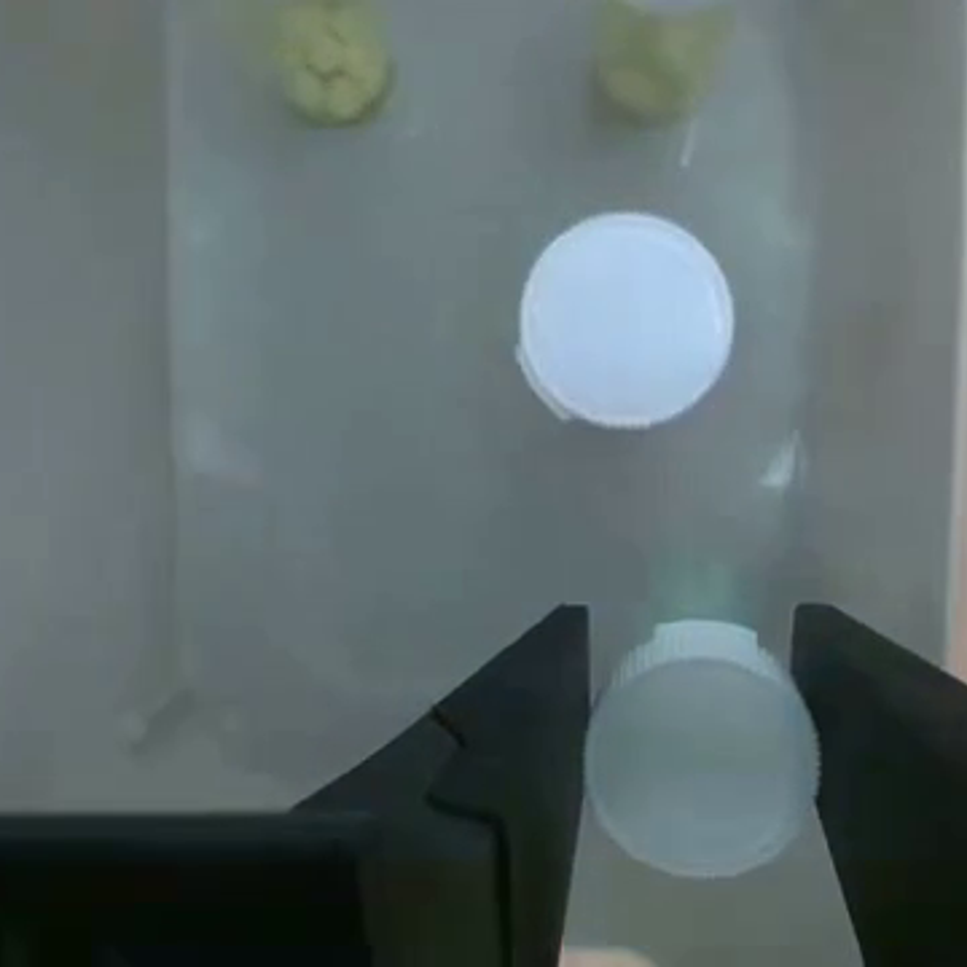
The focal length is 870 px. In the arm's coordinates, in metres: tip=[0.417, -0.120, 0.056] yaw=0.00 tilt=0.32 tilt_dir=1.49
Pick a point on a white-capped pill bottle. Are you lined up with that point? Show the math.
White-capped pill bottle: at (694, 766)
Where the gripper would land: (692, 635)
Error right in the picture ≈ -0.002 m
Error up in the picture ≈ -0.010 m
Picture right, in the arm's axes = (cos(yaw), sin(yaw)) = (cos(0.00), sin(0.00)) = (1.000, 0.000)
Picture up, in the arm's axes = (-sin(yaw), cos(yaw)) = (0.000, 1.000)
Move = error right × picture right + error up × picture up = -0.002 × (1.000, 0.000) + (-0.010) × (0.000, 1.000) = (-0.002, -0.010) m
Target = tip + move = (0.417, -0.120) + (-0.002, -0.010) = (0.415, -0.130) m
Distance to move = √((-0.002)² + (-0.010)²) = 0.010 m
Lined up (within 0.02 m)? 0.010 < 0.02, so yes
